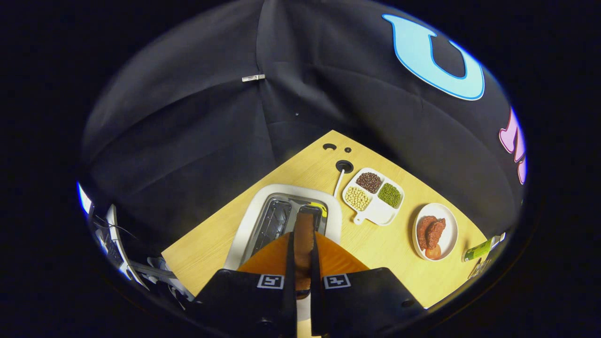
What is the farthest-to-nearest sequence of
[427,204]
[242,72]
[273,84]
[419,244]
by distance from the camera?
[273,84] > [242,72] > [427,204] > [419,244]

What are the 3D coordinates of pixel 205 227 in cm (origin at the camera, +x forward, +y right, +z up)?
(32.8, -26.6, -16.2)

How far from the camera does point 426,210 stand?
336mm

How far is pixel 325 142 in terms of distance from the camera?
56.6 centimetres

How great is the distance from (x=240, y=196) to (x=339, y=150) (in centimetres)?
36.9

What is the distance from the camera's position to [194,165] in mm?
573

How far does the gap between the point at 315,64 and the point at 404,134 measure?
445 millimetres

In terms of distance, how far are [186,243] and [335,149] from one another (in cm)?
59.6

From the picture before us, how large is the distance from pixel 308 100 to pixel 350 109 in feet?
0.69

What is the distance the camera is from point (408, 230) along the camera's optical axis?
0.32 metres

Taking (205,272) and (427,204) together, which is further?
(427,204)

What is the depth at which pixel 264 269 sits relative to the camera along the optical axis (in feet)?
0.26

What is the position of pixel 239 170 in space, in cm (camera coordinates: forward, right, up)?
(77.6, -35.3, 3.1)

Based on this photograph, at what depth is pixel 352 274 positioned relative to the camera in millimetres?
66

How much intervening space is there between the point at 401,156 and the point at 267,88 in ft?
2.24

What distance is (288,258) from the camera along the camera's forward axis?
96 mm

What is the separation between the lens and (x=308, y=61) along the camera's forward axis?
0.45 metres

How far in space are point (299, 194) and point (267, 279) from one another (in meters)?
0.15

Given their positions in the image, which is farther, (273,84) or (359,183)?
(273,84)

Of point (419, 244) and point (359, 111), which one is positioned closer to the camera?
point (419, 244)

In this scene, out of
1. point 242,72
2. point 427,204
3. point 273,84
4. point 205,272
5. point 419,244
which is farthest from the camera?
point 273,84

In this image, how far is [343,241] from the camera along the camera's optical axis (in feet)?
1.04

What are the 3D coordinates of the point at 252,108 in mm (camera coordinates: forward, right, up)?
(645, -251, 366)
